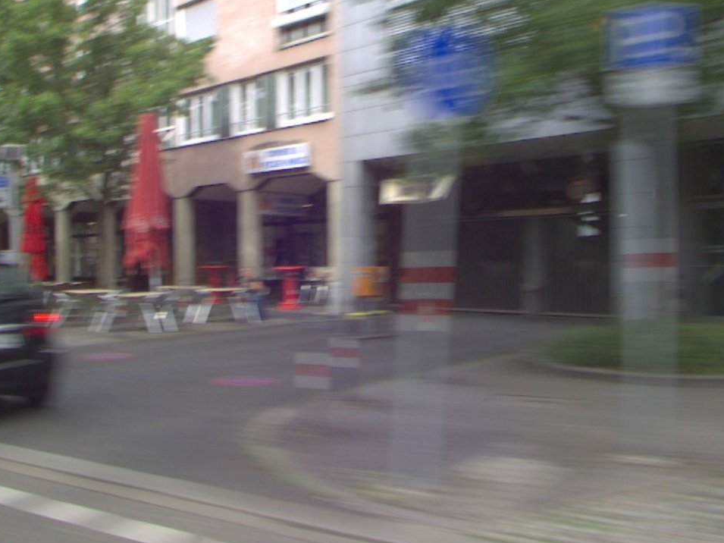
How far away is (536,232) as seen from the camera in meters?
18.5

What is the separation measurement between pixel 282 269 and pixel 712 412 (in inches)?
716

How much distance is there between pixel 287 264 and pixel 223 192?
313 cm

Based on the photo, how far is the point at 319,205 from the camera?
2340 centimetres

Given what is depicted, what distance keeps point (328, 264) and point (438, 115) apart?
62.0 ft

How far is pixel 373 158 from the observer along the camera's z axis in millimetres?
18038

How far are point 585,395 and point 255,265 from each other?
557 inches

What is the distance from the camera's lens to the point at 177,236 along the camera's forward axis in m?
27.4

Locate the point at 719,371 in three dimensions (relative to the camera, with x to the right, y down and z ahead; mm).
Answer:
(4065, 1097, 8823)

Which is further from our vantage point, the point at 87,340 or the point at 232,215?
the point at 232,215

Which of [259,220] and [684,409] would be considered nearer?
[684,409]

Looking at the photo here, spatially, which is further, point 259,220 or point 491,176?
point 259,220

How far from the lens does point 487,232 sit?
23.2 metres

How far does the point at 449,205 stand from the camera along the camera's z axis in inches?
850

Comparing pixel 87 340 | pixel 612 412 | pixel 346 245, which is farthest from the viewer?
pixel 346 245

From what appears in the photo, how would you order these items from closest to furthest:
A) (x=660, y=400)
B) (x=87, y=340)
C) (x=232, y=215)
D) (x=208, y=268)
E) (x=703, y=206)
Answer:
1. (x=660, y=400)
2. (x=87, y=340)
3. (x=703, y=206)
4. (x=208, y=268)
5. (x=232, y=215)

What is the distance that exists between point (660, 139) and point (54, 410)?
8022 millimetres

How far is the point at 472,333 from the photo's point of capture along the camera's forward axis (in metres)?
15.0

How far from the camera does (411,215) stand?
20.6 meters

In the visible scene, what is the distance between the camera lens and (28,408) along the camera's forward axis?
758 cm

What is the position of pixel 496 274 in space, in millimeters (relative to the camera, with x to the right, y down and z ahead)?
(3413, 79, 19336)

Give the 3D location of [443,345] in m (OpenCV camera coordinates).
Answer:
(1.39, 1.22, 12.93)

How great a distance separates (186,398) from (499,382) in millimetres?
3733
